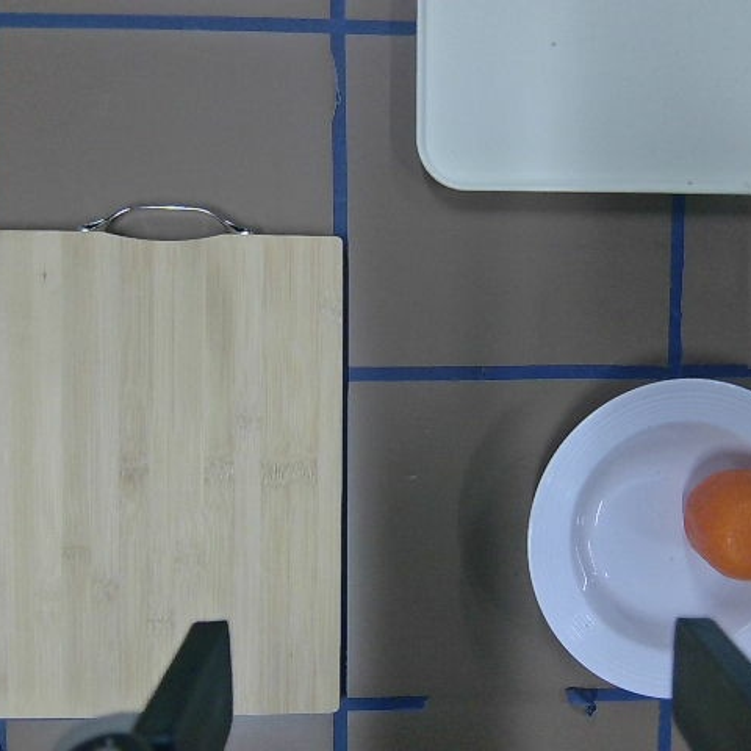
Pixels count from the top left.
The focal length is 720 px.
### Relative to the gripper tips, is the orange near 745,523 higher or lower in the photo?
Higher

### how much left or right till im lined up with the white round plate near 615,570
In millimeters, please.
151 millimeters to the right

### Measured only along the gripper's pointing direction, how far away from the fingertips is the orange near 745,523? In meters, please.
0.298 meters

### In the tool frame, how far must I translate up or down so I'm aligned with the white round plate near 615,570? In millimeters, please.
120 millimeters down

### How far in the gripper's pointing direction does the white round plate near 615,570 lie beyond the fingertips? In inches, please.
13.9 inches

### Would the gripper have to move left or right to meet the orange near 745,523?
Right

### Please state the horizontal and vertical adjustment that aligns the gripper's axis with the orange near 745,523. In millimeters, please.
216 millimeters to the right, then 68 millimeters down

